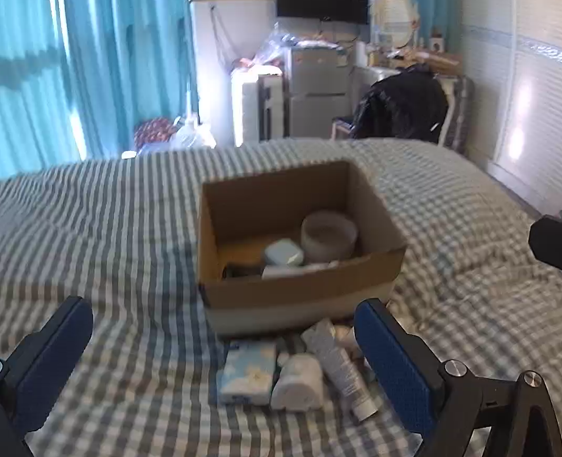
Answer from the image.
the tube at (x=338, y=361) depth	0.307 meters
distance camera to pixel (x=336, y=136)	1.760 meters
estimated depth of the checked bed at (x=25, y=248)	0.366 meters
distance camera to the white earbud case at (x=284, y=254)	0.441 meters
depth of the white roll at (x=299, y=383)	0.278 meters
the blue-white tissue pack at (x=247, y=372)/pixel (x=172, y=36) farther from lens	pixel (x=172, y=36)
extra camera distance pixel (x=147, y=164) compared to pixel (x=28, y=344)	0.556 meters
